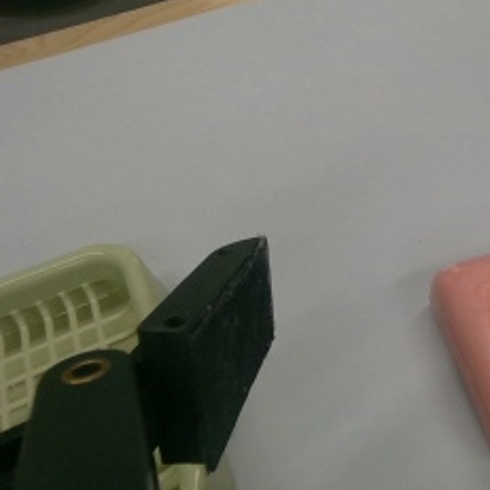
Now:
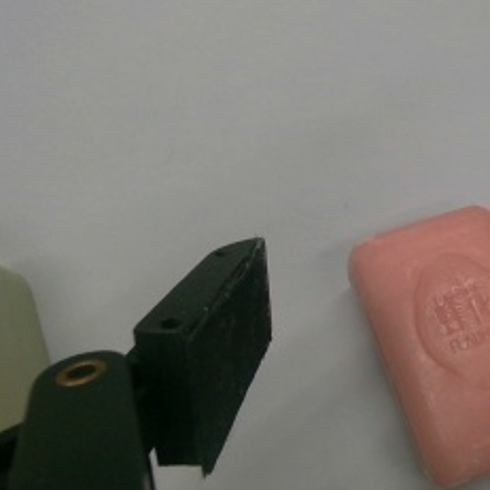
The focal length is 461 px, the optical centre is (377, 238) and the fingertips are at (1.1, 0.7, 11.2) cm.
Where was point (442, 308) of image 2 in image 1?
out of view
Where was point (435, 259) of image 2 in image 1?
out of view
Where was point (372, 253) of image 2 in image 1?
[454, 277]
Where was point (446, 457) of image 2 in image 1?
out of view
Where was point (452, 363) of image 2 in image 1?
out of view
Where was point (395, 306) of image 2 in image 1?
[475, 318]
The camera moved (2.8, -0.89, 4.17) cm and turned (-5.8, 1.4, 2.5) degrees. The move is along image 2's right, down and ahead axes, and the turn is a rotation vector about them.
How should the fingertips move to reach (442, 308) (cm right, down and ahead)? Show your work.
Match in image 1: out of view, so can't triangulate
Depth ≈ 13.3 cm
Right of the camera = (x - centre x) · depth / focal length = (442 - 377) · 13.3 / 461 = 1.9 cm
Down from the camera = (y - centre y) · depth / focal length = (308 - 238) · 13.3 / 461 = 2.0 cm
Offset = (right, down, depth) - fingertips = (1.9, 2.0, 13.3) - (1.1, 0.7, 11.2) = (0.8, 1.3, 2.1) cm
Between the fingers? no
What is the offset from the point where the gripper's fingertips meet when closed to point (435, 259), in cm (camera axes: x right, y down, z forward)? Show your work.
Match in image 1: out of view, so can't triangulate
Depth ≈ 14.2 cm
Right of the camera = (x - centre x) · depth / focal length = (435 - 377) · 14.2 / 461 = 1.8 cm
Down from the camera = (y - centre y) · depth / focal length = (259 - 238) · 14.2 / 461 = 0.6 cm
Offset = (right, down, depth) - fingertips = (1.8, 0.6, 14.2) - (1.1, 0.7, 11.2) = (0.7, -0.1, 3.0) cm
Between the fingers? no
